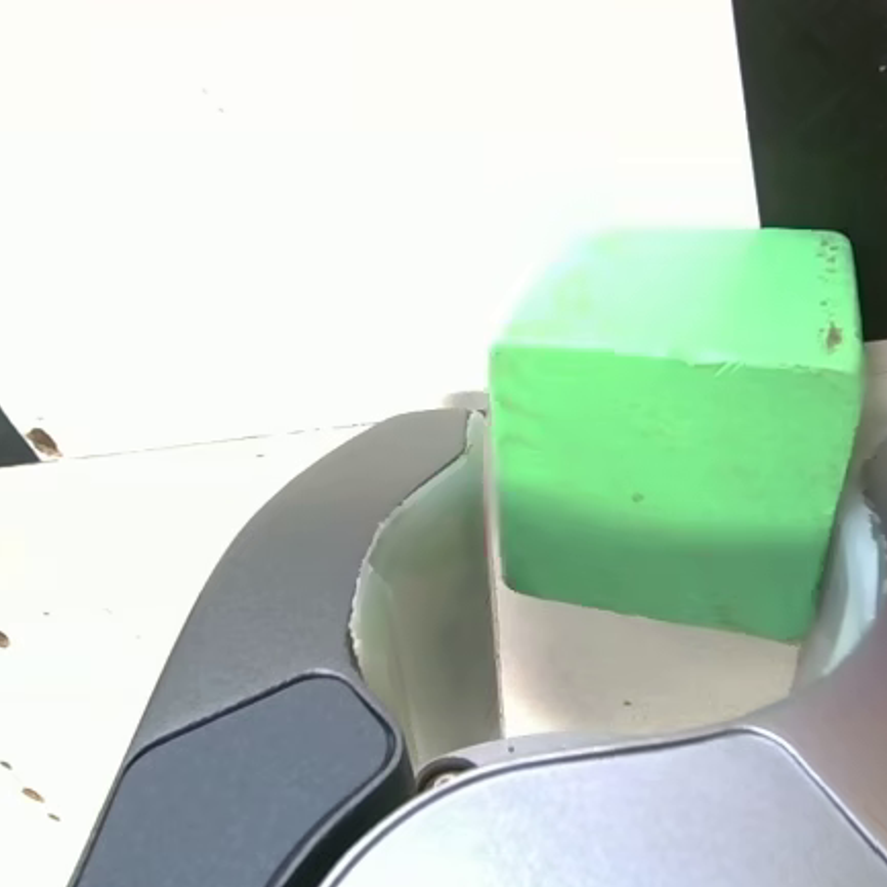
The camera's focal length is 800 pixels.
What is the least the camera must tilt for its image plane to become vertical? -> 50 degrees
